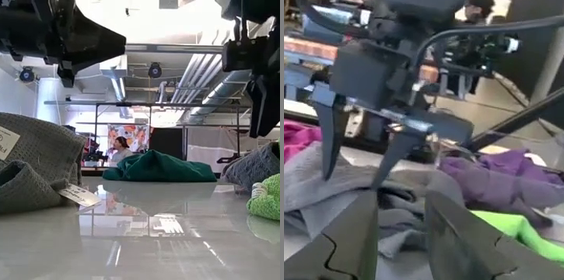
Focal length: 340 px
**how far away is the point at (541, 219) from the point at (559, 272)
a) 26 centimeters b) 44 centimeters**
b)

**What's the distance from my viewpoint to the point at (555, 112)?
a) 108 centimeters b) 62 centimeters c) 21 centimeters d) 36 centimeters**
b)

**how far away is the point at (521, 267) from the camera in this shot
a) 12 centimeters b) 6 centimeters**
b)

**What's the camera's distance to the point at (301, 128)?
a) 50 centimeters b) 126 centimeters c) 79 centimeters**
a)

**For my depth test, please say which of the point at (370, 59) and the point at (541, 219) is the farther object.
a) the point at (541, 219) b) the point at (370, 59)**
a)

